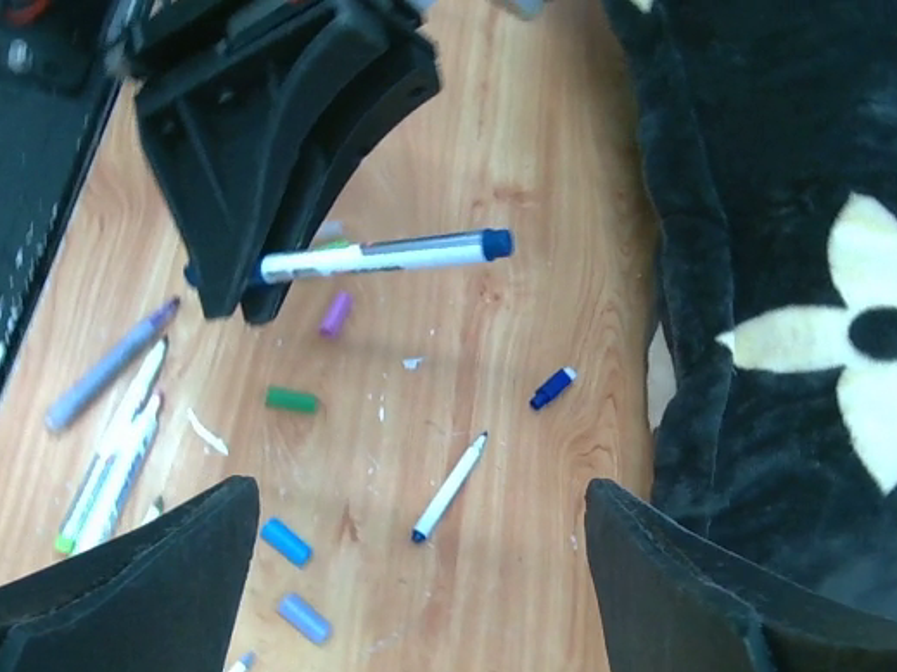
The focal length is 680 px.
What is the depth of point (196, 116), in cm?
24.2
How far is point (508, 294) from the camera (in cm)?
49.1
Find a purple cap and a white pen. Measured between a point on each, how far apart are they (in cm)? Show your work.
Purple cap: at (339, 310), depth ≈ 43.6 cm
White pen: at (470, 458), depth ≈ 43.5 cm
Difference across the image ≈ 12.8 cm
Depth difference = 43.6 - 43.5 = 0.1 cm
Total distance = √(difference across the image² + depth difference²) = √(12.8² + 0.1²) = 12.8 cm
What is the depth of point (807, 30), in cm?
40.6
